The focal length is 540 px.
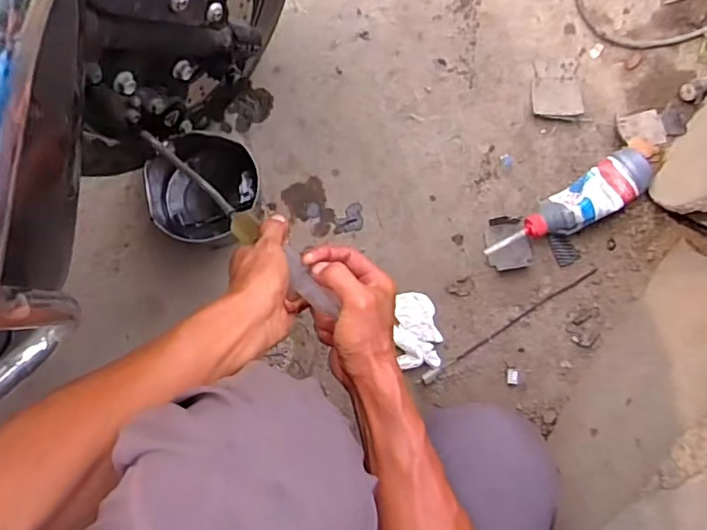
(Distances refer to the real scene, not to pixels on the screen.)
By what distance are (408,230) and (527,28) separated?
0.335 metres

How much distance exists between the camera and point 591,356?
74.7 centimetres

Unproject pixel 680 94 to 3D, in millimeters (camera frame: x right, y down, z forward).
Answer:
(457, -239, 761)

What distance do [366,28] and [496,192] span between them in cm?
29.5

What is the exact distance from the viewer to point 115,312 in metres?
0.743

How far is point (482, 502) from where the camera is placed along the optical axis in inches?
18.37

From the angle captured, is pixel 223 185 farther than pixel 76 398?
Yes

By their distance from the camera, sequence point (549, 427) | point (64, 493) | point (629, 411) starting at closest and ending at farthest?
point (64, 493) → point (629, 411) → point (549, 427)

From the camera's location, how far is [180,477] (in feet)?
0.840

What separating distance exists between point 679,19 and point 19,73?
87.4 centimetres

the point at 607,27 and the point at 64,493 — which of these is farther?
the point at 607,27

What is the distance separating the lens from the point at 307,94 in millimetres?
759

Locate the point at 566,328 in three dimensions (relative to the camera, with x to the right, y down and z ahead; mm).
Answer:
(297, 88, 752)

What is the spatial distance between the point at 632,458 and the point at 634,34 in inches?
22.78

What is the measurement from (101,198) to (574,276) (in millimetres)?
660

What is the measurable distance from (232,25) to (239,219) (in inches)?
7.35

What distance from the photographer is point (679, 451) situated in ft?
1.480

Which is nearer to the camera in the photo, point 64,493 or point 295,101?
point 64,493

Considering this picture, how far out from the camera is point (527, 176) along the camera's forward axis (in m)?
0.772

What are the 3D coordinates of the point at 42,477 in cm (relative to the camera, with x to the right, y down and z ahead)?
(-17.8, 12.2, 31.2)

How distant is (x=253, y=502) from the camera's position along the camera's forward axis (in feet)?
0.793

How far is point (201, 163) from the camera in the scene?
28.60 inches

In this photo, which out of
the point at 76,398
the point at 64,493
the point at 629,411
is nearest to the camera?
the point at 64,493
